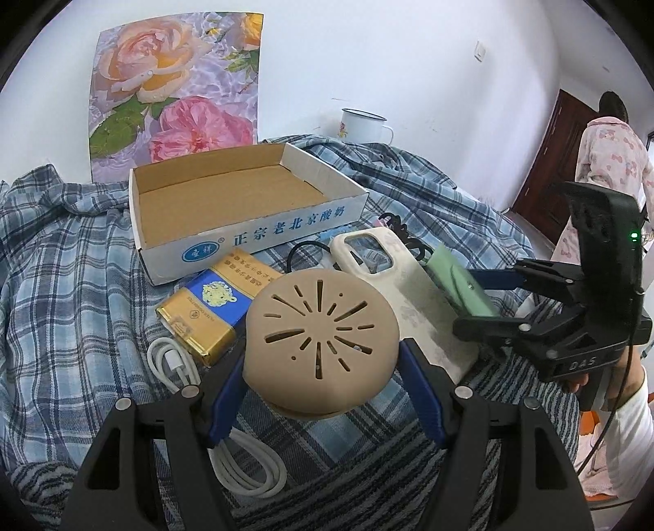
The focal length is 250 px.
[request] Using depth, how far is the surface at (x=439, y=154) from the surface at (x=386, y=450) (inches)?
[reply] 45.2 inches
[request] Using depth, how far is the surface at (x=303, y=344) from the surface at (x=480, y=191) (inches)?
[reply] 76.6 inches
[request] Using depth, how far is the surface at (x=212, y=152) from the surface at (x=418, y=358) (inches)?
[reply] 13.4 inches
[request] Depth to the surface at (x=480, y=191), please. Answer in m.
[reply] 1.537 metres
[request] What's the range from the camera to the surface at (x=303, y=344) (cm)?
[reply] 10.5 centimetres
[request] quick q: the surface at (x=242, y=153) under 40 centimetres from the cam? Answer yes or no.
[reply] Yes
